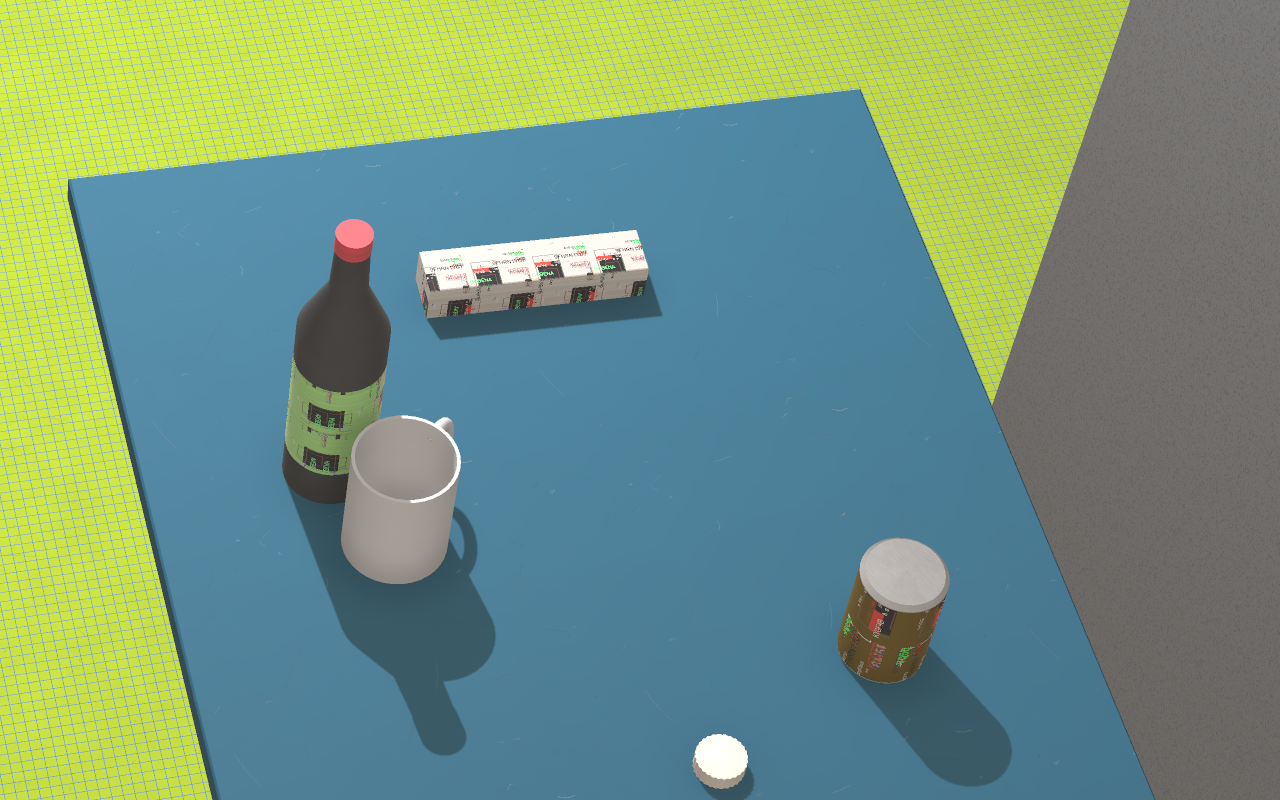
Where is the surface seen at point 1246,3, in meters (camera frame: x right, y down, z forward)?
(0.534, -0.349, 3.241)

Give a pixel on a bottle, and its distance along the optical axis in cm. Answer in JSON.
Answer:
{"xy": [335, 371], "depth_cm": 293.1}

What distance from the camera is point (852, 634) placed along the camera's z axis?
3005mm

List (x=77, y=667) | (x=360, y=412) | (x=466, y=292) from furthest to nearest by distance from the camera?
(x=77, y=667), (x=466, y=292), (x=360, y=412)

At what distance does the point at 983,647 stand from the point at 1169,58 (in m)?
0.656

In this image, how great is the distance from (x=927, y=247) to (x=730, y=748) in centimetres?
131.3

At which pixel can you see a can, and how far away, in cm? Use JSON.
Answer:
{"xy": [893, 610], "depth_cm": 294.9}

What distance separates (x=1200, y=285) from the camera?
340.9 cm

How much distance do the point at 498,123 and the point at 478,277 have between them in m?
1.017

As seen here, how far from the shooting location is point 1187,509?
11.492ft

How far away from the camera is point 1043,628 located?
309.0 cm

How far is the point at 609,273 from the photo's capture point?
3.220 meters

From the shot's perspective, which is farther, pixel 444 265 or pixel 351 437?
pixel 444 265

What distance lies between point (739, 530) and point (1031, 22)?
57.79 inches

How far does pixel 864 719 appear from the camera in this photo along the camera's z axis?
9.867ft

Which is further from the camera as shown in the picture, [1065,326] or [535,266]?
[1065,326]

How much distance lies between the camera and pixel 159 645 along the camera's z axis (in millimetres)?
3686

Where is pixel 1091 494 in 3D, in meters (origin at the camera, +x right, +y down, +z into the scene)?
(0.457, 0.096, 3.724)

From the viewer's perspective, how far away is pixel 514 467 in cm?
311.9
